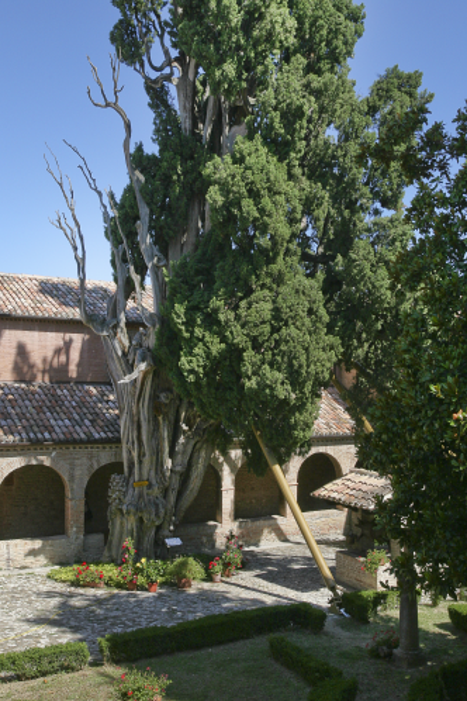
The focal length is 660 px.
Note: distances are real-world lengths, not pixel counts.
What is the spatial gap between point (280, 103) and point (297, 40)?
2143 mm

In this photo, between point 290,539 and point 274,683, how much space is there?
12039 millimetres

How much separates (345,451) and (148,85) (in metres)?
14.0

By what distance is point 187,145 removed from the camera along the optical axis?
56.7 ft

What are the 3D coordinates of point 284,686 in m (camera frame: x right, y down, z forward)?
(0.84, 5.39, 11.09)

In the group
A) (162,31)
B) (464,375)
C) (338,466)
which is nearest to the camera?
(464,375)

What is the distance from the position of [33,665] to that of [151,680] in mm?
2771

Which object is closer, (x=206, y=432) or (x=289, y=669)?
(x=289, y=669)

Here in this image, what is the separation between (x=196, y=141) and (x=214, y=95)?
1.54 meters

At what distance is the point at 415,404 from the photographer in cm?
729

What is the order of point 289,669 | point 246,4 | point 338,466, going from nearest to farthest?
point 289,669 → point 246,4 → point 338,466

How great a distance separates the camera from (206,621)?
13387 millimetres

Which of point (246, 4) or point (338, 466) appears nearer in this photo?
point (246, 4)

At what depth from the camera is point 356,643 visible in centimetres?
1326

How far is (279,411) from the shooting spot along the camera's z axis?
15426 millimetres

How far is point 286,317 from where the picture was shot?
15011 millimetres

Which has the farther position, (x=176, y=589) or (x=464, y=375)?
(x=176, y=589)

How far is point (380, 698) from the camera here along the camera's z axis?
35.1 feet

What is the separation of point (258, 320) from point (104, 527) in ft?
36.6

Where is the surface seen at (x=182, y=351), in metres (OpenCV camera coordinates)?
(-1.23, 0.01, 16.06)

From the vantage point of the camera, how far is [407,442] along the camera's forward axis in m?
7.70

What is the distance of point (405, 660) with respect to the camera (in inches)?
472

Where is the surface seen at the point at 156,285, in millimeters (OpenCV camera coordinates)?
(-2024, -1740, 17611)
